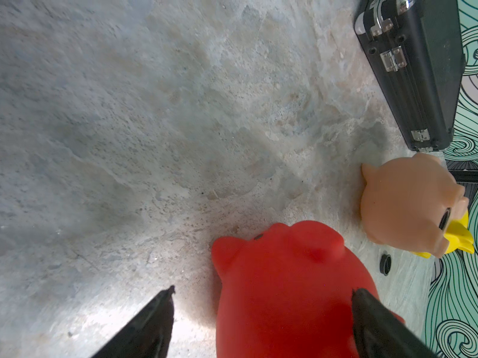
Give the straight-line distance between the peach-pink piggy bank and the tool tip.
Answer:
~9.0 in
